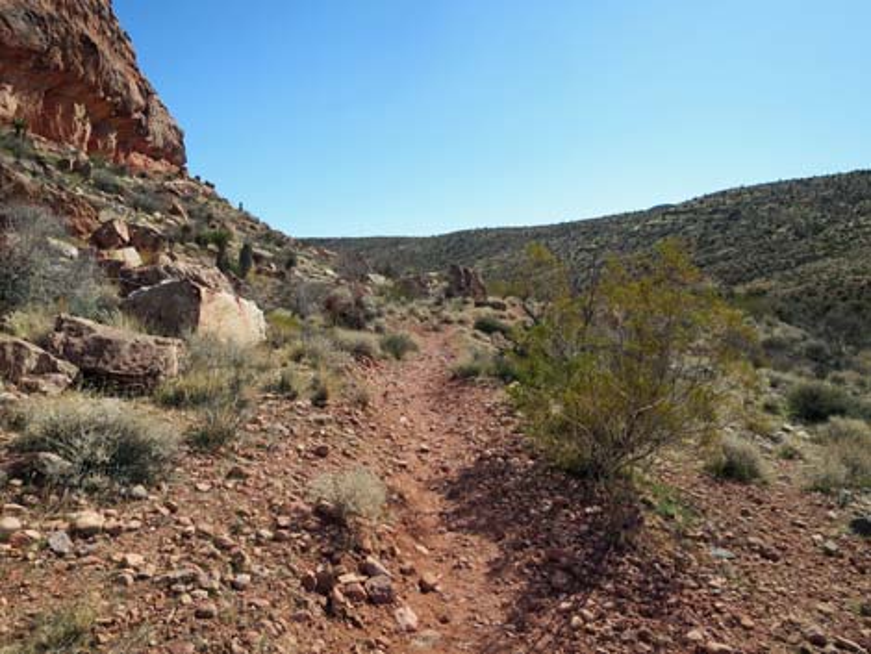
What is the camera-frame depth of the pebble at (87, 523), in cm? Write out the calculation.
Opposite edges: (69, 523), (104, 523)
Real size across the view ~ 21.2 cm
Size in the image = 104 - 69 = 35 px
Focal length ~ 520 px
Depth = focal length * real size / size in the image = 520 * 21.2 / 35 = 315.0 cm
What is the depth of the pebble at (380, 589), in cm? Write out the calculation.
Opposite edges: (365, 589), (395, 589)
Real size across the view ~ 19.9 cm
Size in the image = 395 - 365 = 30 px
Depth = focal length * real size / size in the image = 520 * 19.9 / 30 = 344.9 cm
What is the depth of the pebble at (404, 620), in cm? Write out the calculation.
Opposite edges: (406, 605), (406, 631)
Real size across the view ~ 17.2 cm
Size in the image = 631 - 605 = 26 px
Depth = focal length * real size / size in the image = 520 * 17.2 / 26 = 344.0 cm
